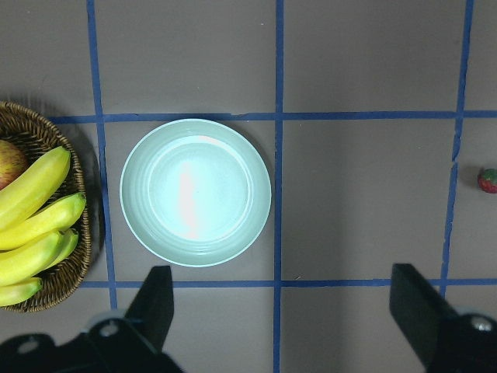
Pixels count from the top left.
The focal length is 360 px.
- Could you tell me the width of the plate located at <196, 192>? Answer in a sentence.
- The plate located at <196, 192> is roughly 7.8 inches across.
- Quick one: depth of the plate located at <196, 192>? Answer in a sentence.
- The range from the camera to the plate located at <196, 192> is 19.5 inches.
